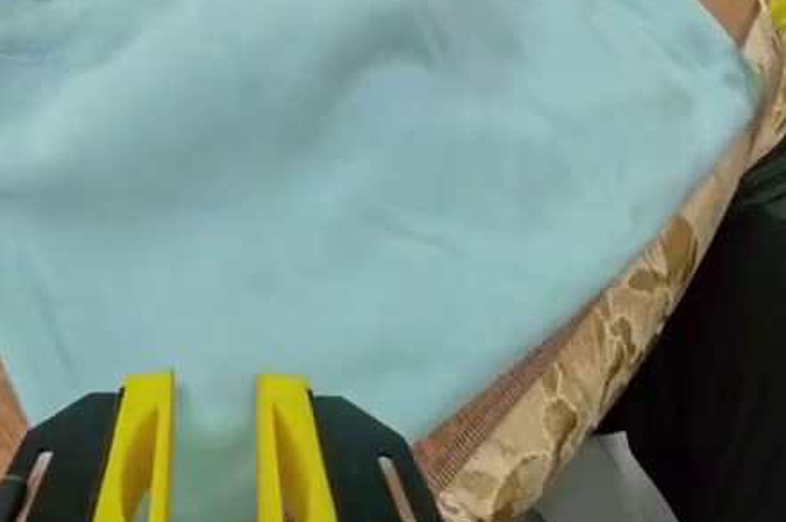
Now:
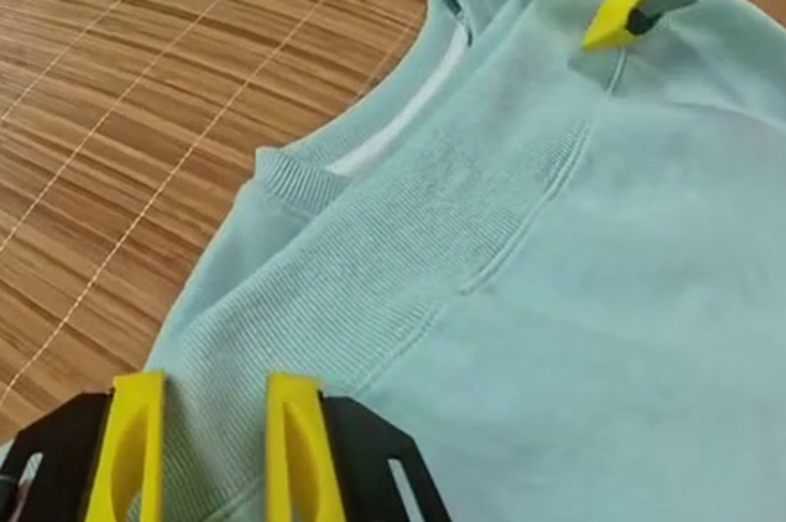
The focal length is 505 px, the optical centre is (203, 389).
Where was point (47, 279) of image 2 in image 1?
out of view
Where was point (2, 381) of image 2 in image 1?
out of view
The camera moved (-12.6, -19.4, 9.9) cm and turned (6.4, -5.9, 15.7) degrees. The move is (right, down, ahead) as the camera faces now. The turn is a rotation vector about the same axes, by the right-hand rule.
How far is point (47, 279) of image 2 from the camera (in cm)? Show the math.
Same point in image 1: out of view, so can't triangulate
Depth by eye ≈ 23.9 cm
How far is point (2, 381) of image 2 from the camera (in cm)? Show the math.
Same point in image 1: out of view, so can't triangulate
Depth by eye ≈ 23.1 cm
